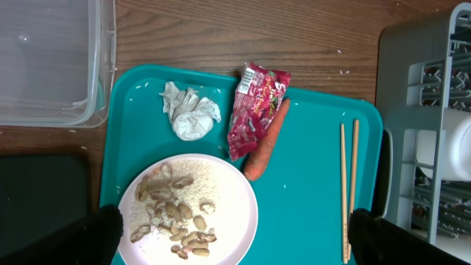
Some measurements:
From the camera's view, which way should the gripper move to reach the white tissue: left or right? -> left
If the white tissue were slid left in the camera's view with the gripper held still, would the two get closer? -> no
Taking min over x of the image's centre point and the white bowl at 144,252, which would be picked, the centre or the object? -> the object
